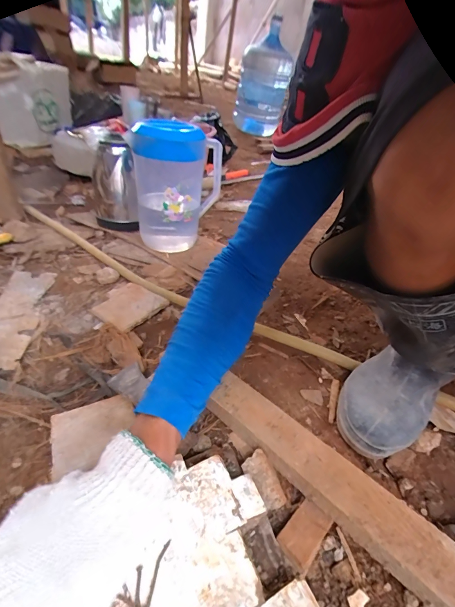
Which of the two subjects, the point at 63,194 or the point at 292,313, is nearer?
the point at 292,313

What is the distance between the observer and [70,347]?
20.35 inches

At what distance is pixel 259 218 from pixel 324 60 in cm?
12.8

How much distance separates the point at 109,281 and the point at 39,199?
0.52 m

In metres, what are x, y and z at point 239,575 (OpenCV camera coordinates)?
(0.011, 0.244, 0.275)

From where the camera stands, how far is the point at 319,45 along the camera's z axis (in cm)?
20.9

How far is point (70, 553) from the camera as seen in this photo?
190 millimetres

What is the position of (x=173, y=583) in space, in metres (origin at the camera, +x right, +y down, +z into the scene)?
(-0.047, 0.243, 0.267)

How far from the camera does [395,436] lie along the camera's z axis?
38.5 cm

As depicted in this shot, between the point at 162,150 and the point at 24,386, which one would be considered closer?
the point at 24,386

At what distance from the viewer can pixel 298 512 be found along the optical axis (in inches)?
13.66

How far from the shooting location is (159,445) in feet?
0.81

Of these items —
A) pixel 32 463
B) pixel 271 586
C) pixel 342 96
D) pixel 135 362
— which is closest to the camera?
pixel 342 96

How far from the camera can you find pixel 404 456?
39.8cm

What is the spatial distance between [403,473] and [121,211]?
0.90m

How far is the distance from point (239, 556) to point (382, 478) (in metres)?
0.21

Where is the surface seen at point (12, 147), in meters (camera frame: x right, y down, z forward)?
(-0.834, -0.605, 1.193)

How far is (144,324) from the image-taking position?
581 mm

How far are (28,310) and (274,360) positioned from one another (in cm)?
46.1

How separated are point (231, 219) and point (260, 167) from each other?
19.68 inches

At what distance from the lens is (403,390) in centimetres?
41.3

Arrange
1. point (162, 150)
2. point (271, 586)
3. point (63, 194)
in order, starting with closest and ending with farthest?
1. point (271, 586)
2. point (162, 150)
3. point (63, 194)

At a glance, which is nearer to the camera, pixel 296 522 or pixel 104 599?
pixel 104 599
